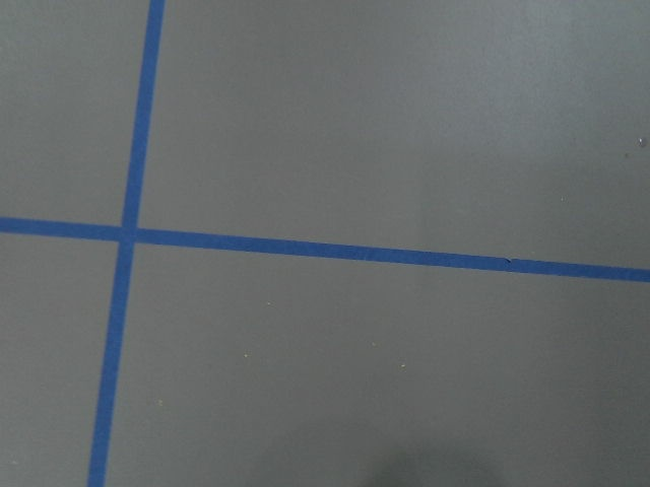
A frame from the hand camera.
The estimated depth of pixel (642, 262) from the camera is 36.6 centimeters.
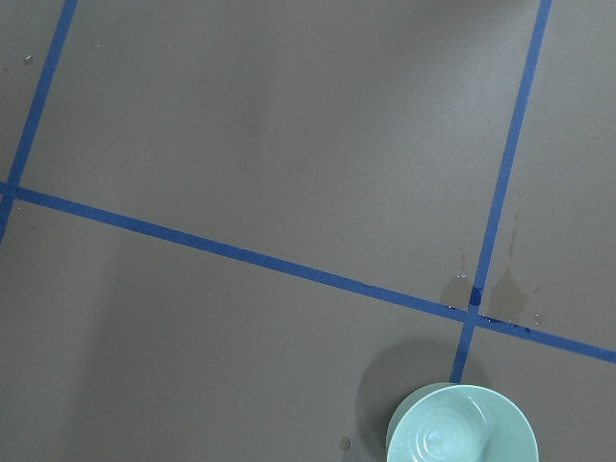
The estimated depth of pixel (482, 342) from the camera is 38.7 centimeters.
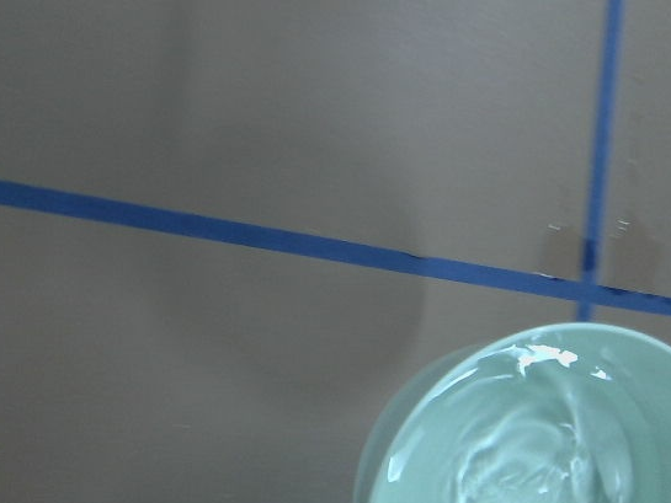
The estimated depth of pixel (128, 476) from the camera is 25.2 centimeters.
